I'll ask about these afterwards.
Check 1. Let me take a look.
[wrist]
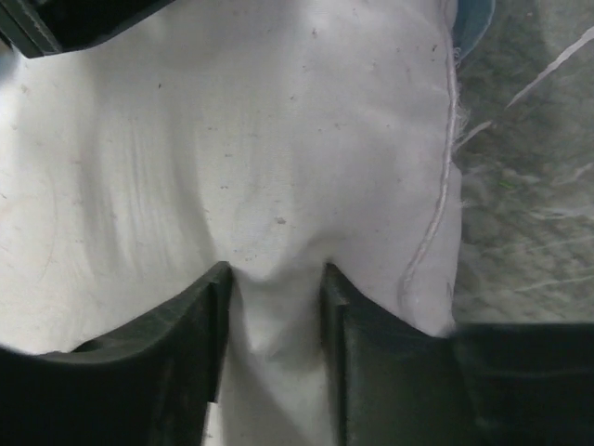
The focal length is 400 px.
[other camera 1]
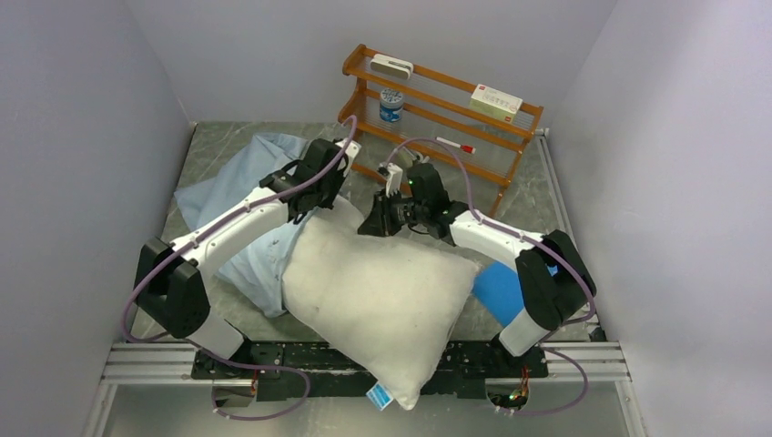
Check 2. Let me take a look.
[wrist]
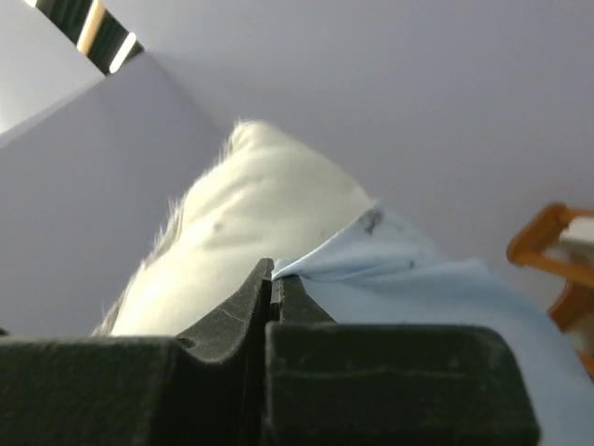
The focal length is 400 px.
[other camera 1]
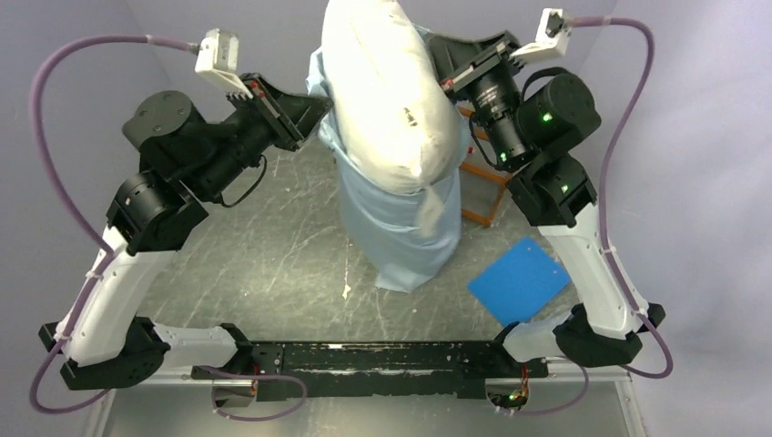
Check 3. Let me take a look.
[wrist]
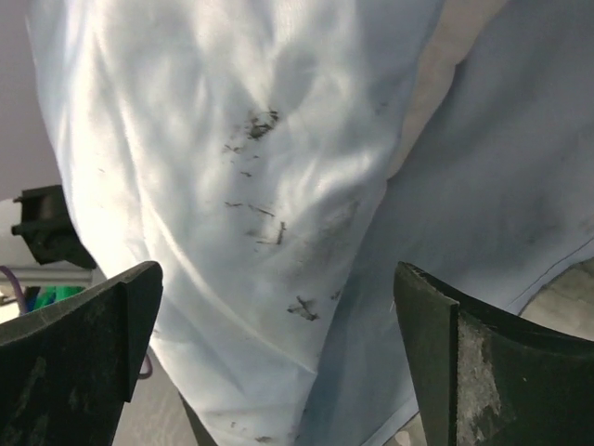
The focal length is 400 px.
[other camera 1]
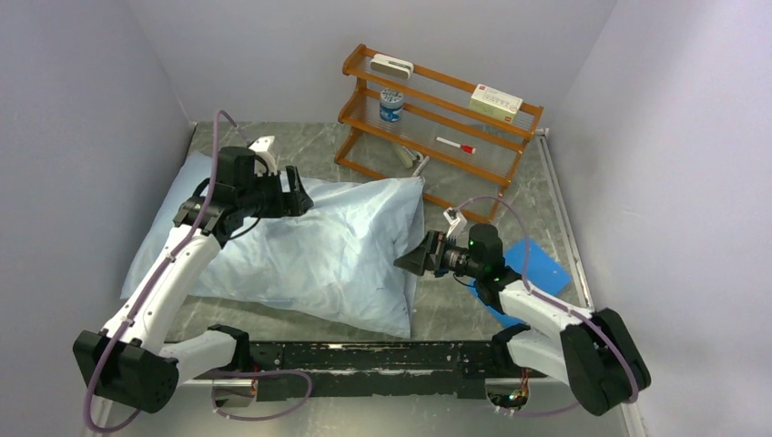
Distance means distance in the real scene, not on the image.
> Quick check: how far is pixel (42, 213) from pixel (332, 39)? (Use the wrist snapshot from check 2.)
Estimated: 56.8 cm.
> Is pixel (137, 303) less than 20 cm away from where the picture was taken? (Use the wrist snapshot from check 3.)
Yes
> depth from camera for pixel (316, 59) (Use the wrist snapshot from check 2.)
64.7 cm or so.
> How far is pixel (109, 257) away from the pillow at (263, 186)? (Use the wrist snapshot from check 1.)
About 6.6 cm, straight-line.
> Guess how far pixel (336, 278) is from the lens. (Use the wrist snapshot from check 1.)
I'd say 11.9 cm.
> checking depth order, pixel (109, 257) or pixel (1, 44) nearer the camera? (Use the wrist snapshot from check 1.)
Pixel (1, 44) is nearer the lens.
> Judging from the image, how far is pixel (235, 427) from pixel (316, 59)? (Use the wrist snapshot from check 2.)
approx 65.9 cm
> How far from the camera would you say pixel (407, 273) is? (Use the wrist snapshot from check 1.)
Somewhere near 14.9 cm.
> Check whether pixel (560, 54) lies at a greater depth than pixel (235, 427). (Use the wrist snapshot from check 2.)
Yes
